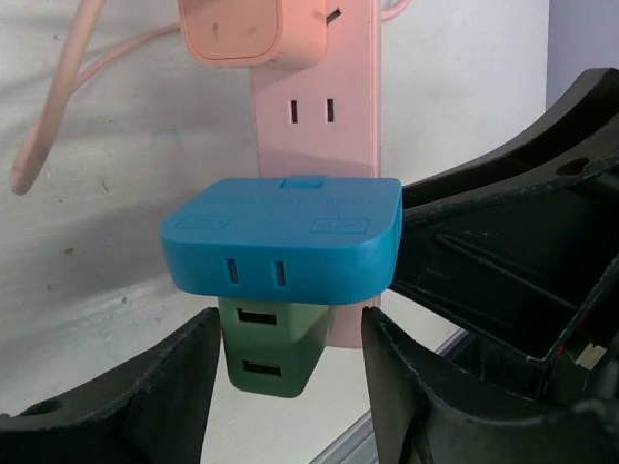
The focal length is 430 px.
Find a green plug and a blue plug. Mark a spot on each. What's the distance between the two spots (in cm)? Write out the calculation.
Green plug: at (270, 352), depth ~ 12.7 cm
Blue plug: at (281, 240), depth ~ 10.1 cm
Difference in the image plane ~ 3.3 cm
Depth difference = 12.7 - 10.1 = 2.6 cm
Distance = sqrt(difference in the image plane**2 + depth difference**2) = sqrt(3.3**2 + 2.6**2) = 4.2 cm
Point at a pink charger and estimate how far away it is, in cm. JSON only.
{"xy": [232, 18], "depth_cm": 10.3}
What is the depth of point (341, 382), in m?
0.314
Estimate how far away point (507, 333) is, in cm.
14.8
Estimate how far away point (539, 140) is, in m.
0.161
